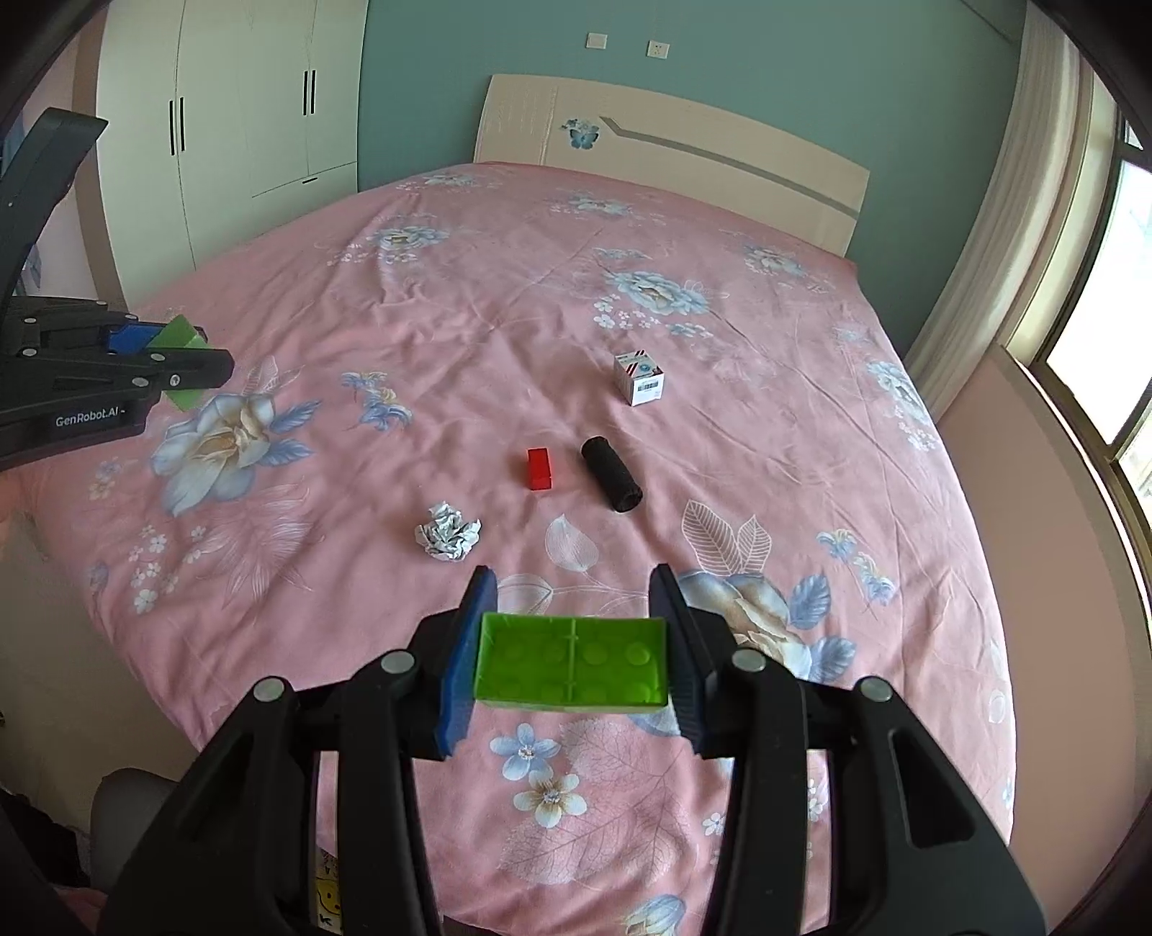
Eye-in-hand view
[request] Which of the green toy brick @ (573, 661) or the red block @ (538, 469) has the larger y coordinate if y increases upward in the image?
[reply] the red block
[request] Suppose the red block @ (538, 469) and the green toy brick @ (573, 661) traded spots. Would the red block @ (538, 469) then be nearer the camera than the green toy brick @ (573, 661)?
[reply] yes
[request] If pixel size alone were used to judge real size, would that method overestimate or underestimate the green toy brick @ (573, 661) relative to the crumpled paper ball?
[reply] overestimate
